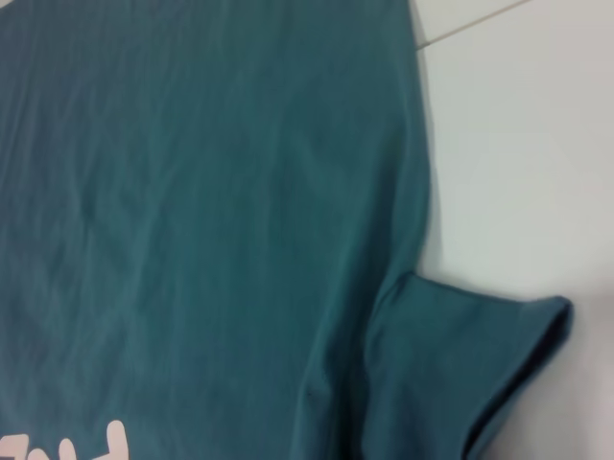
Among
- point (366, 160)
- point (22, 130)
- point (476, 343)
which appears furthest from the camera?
point (22, 130)

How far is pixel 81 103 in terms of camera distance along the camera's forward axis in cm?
45.7

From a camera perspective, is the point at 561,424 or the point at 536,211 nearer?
the point at 561,424

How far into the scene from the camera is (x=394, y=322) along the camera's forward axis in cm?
24.8

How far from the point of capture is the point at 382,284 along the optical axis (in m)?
0.257

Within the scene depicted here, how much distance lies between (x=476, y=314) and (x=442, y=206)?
0.053 m

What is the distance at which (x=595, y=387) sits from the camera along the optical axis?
0.202 m

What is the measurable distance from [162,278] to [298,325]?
100mm

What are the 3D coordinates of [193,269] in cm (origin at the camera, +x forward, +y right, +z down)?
(32.0, -6.6, 2.1)

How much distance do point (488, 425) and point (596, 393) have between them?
3.8 cm

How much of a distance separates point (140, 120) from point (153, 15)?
105 millimetres

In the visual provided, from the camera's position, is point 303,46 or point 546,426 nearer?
point 546,426

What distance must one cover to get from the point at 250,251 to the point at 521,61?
161 millimetres

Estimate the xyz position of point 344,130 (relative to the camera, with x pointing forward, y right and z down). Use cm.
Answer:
(30.7, 1.7, -5.4)

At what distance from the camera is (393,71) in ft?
1.010

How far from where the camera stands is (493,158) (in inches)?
10.17

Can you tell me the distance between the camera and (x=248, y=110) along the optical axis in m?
0.353

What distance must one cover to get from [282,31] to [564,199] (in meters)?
0.213

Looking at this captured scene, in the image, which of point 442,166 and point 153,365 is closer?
point 442,166

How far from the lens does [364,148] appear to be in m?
0.296

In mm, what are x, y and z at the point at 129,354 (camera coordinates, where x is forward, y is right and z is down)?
(317, -100, 66)

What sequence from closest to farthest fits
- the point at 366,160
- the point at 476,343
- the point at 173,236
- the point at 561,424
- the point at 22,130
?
the point at 561,424 → the point at 476,343 → the point at 366,160 → the point at 173,236 → the point at 22,130

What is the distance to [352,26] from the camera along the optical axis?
1.112ft
